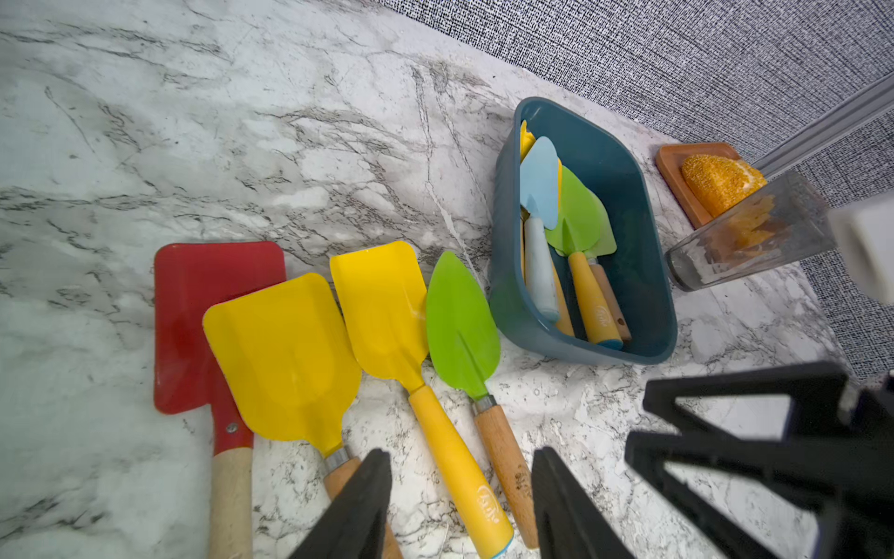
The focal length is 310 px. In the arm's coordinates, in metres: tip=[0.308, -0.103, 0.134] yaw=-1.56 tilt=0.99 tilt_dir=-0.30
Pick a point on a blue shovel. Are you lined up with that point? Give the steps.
Blue shovel: pixel (540, 179)
Spot straight below the gripper: (375, 454)
Offset right in the image ~ 0.133 m
Offset up in the image ~ 0.231 m
Image right, in the arm's axes = (cos(yaw), sin(yaw)) = (cos(-1.56), sin(-1.56)) = (0.011, -1.000)
Image up, in the arm's axes = (-sin(yaw), cos(yaw)) = (1.000, 0.011)
Move = offset right * image right + offset up * image up = 0.133 * (0.011, -1.000) + 0.231 * (1.000, 0.011) = (0.232, -0.130) m
New position = tip + move = (0.308, -0.103) + (0.232, -0.130) = (0.540, -0.233) m
Length of the move = sqrt(0.232**2 + (-0.130)**2) = 0.266 m
Lined up (within 0.02 m)? 0.266 >= 0.02, so no
